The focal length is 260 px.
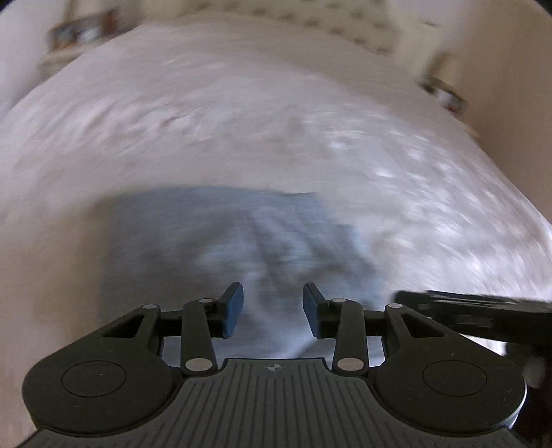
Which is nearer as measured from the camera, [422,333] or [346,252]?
[422,333]

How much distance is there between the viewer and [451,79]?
109.7 cm

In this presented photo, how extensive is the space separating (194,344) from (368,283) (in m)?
0.238

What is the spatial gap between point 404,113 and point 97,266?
90.7cm

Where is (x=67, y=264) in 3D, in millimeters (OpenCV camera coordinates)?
(-211, 34, 196)

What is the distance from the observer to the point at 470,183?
53.3cm

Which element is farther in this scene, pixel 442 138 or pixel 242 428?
pixel 442 138

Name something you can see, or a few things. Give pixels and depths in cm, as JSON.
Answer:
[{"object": "white bed cover", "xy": [241, 120], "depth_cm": 42.5}, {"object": "light blue pants", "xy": [241, 248], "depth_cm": 26.0}]

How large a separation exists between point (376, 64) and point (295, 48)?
46.2 cm

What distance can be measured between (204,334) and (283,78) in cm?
70.5

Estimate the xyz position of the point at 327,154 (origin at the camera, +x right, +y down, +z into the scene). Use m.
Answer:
(0.091, -0.130, 0.415)

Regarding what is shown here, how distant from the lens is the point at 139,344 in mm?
64

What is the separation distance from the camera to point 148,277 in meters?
0.216

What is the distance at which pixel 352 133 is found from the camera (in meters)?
0.497

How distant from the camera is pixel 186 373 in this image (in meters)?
0.057

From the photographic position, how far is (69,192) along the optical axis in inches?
9.63

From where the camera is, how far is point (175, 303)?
0.686ft

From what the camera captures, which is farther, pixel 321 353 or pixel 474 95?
pixel 474 95
